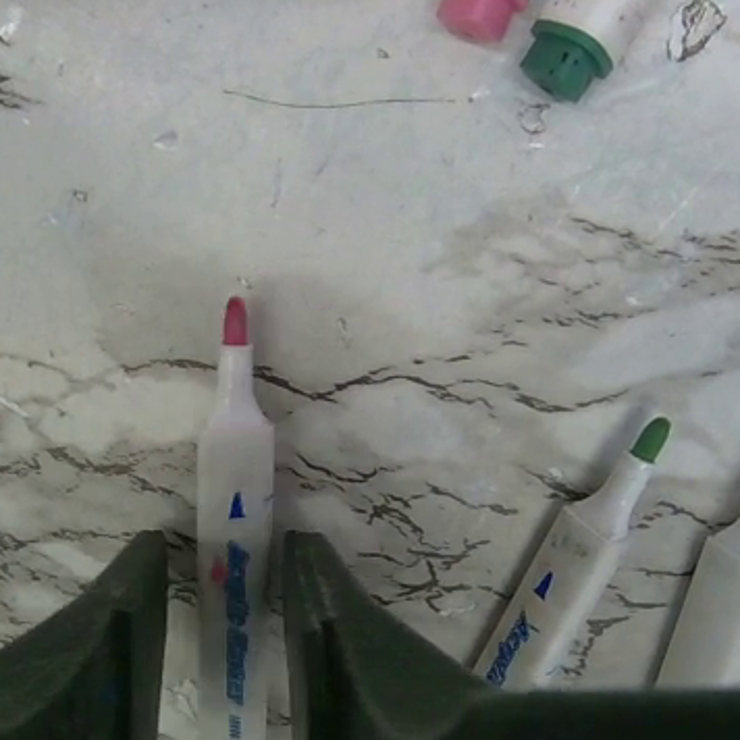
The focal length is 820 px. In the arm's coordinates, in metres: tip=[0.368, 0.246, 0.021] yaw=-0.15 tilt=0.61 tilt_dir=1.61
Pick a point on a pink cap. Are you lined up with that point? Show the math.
Pink cap: pixel (481, 1)
Going straight down, the gripper lands at: (228, 547)
Error right in the image ≈ 0.038 m
Error up in the image ≈ 0.087 m
Image right, in the arm's axes = (cos(yaw), sin(yaw)) = (cos(-0.15), sin(-0.15)) = (0.989, -0.149)
Image up, in the arm's axes = (-sin(yaw), cos(yaw)) = (0.149, 0.989)
Move = error right * image right + error up * image up = 0.038 * (0.989, -0.149) + 0.087 * (0.149, 0.989) = (0.051, 0.080) m
Goal = tip + move = (0.368, 0.246) + (0.051, 0.080) = (0.419, 0.326) m
Length of the move = sqrt(0.051^2 + 0.080^2) = 0.095 m
Lined up (within 0.02 m)? 0.095 >= 0.02, so no
